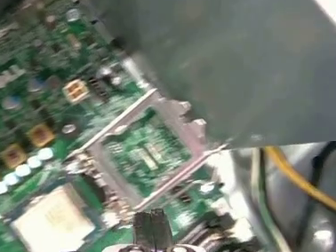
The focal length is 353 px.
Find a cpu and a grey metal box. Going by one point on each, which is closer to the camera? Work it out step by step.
Cpu: pixel (54, 220), depth ≈ 19.0 cm
Grey metal box: pixel (245, 4), depth ≈ 10.3 cm
Depths: 10.3 < 19.0
Answer: grey metal box
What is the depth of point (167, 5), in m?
0.144
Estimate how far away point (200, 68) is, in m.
0.154
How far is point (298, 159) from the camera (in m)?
0.231
